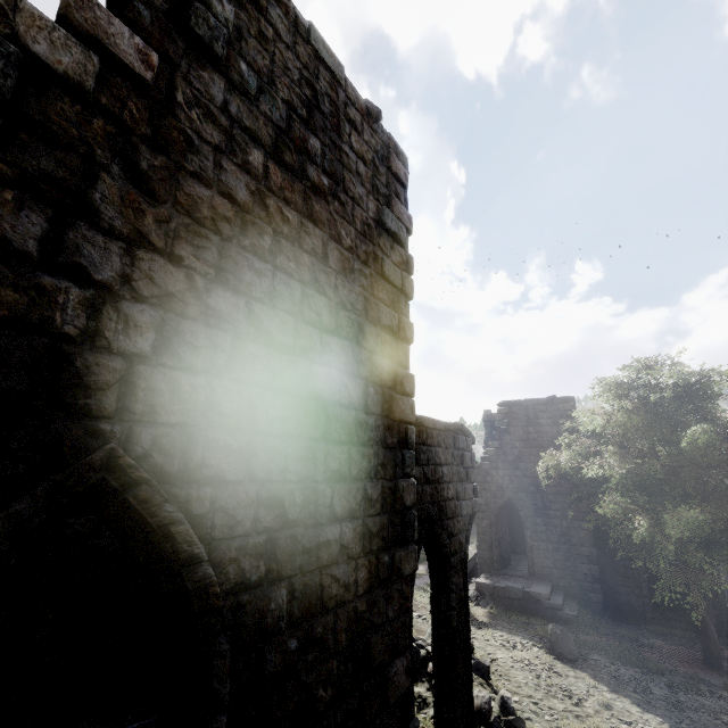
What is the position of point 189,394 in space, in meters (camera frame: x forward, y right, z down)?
(2.78, -1.33, 0.23)

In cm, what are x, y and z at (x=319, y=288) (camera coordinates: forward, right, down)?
(423, -52, -88)

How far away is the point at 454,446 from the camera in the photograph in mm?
9688

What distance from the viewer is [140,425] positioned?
2469mm

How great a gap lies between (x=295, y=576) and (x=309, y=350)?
2.18m

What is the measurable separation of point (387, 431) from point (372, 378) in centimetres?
78

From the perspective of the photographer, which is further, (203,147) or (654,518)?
(654,518)

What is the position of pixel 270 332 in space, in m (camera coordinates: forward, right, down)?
(3.53, -0.91, -0.30)

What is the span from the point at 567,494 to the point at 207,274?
22.3m

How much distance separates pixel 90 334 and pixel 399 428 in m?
3.90

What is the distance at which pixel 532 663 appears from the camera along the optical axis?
472 inches

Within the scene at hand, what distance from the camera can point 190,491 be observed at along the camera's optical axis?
268cm

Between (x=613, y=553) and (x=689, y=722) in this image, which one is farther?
(x=613, y=553)

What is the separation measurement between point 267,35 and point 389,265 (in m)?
3.04

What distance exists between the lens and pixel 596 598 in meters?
18.1

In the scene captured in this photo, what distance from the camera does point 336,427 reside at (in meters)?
4.13

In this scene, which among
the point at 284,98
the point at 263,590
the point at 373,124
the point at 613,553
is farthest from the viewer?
the point at 613,553

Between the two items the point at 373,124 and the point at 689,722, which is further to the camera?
the point at 689,722

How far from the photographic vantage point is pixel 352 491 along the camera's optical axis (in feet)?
13.8

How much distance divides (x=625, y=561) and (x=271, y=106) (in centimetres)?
2451

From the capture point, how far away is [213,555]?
2756 mm

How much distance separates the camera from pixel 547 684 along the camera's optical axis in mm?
10766

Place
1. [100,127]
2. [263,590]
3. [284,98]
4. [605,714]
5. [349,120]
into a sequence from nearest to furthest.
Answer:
[100,127] → [263,590] → [284,98] → [349,120] → [605,714]
